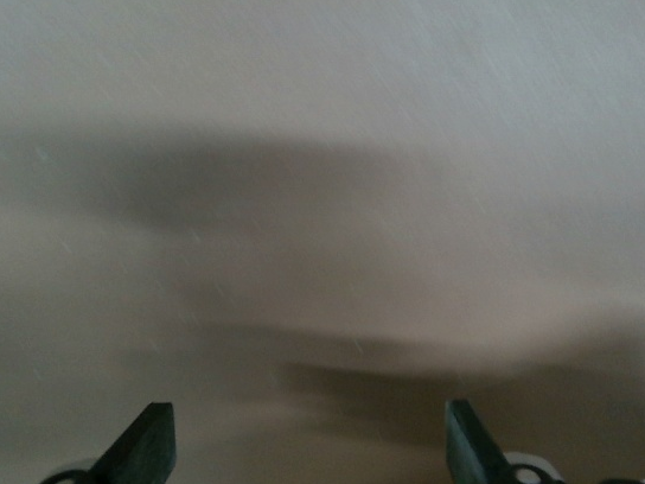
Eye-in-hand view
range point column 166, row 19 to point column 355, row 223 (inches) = 3.8
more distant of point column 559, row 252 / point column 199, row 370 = point column 199, row 370
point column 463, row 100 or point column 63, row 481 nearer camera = point column 63, row 481
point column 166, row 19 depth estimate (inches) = 6.2
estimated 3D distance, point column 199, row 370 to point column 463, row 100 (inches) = 5.9
